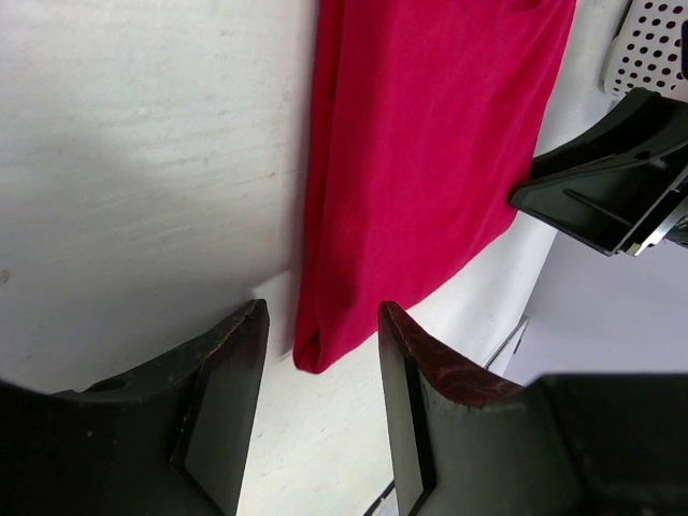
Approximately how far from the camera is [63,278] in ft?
0.303

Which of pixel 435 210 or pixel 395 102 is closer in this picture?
pixel 395 102

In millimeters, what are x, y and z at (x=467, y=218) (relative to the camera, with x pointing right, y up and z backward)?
(72, 24, -232)

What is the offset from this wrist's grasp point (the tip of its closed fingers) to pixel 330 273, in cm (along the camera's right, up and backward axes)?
(0.3, 1.3, -0.6)

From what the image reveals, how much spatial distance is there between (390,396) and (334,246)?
0.186 feet

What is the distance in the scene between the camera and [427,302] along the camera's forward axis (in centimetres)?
29.4

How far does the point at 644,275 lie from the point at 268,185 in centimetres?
72.2

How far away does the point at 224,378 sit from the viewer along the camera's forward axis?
9.7 cm

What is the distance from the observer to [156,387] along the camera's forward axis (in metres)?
0.073

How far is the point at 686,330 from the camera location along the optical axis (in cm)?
64.0

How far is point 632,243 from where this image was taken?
0.910ft

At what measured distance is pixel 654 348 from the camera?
0.677m

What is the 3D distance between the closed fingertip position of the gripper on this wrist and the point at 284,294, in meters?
0.018

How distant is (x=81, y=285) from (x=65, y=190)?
0.075 ft

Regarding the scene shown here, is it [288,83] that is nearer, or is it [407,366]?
[407,366]

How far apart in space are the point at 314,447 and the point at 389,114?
0.643ft

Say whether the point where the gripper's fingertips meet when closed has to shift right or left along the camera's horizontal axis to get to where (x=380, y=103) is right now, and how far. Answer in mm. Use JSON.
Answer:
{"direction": "right", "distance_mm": 19}

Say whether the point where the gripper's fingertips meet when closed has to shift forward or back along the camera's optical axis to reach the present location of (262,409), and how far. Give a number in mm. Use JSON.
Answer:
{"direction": "forward", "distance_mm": 34}

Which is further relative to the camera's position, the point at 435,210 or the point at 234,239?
the point at 435,210

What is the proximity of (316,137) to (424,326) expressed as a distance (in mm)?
214

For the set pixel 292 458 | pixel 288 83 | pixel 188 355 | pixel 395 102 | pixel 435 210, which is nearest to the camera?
pixel 188 355

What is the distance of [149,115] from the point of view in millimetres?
92

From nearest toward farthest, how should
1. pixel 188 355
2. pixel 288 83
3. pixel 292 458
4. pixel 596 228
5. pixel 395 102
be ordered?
pixel 188 355 → pixel 288 83 → pixel 395 102 → pixel 292 458 → pixel 596 228

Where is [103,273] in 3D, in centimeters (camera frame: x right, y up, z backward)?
(-5.5, -0.3, -9.9)

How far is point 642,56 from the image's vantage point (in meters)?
0.390

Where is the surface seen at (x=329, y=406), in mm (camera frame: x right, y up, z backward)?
(-4, -83, -241)

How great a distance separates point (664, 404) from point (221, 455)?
0.088m
